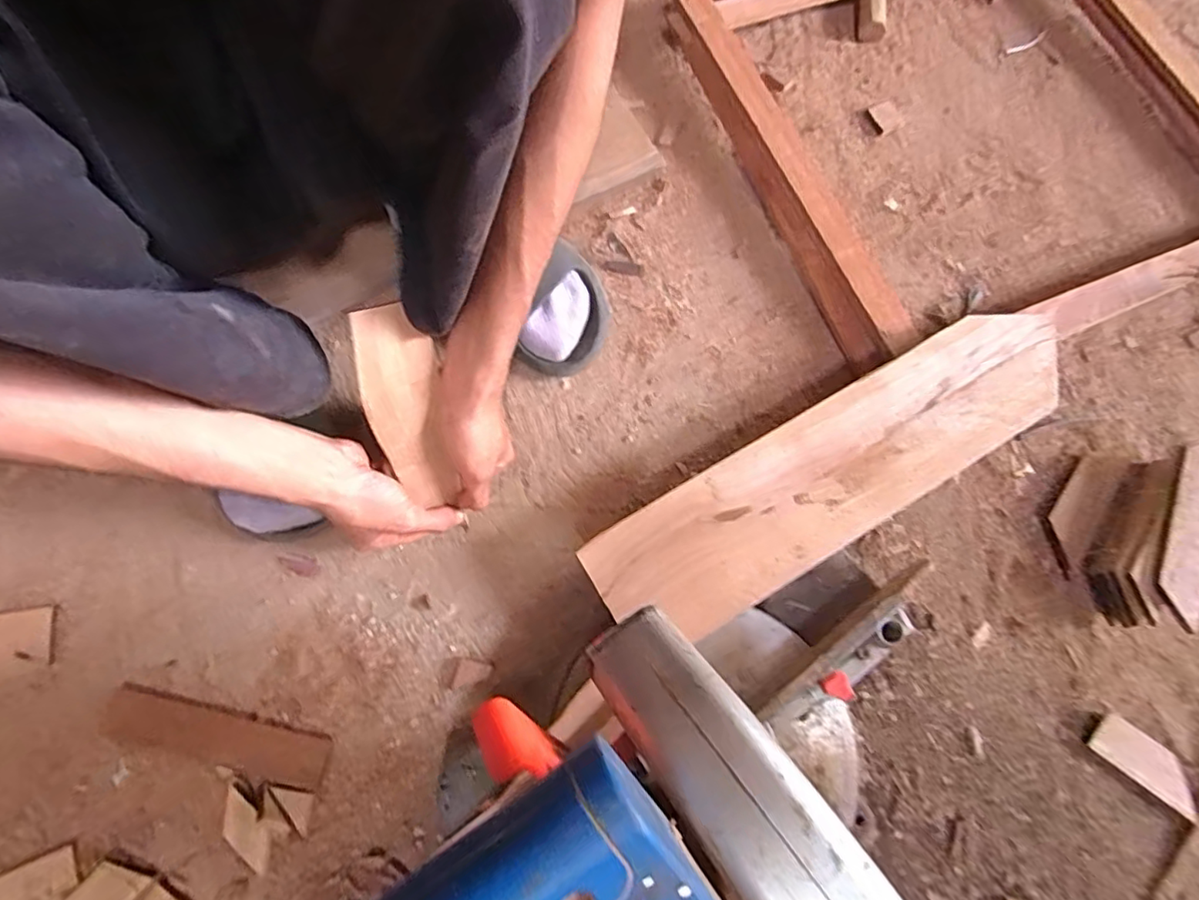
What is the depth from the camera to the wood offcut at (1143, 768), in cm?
46.9
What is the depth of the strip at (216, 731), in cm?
47.2
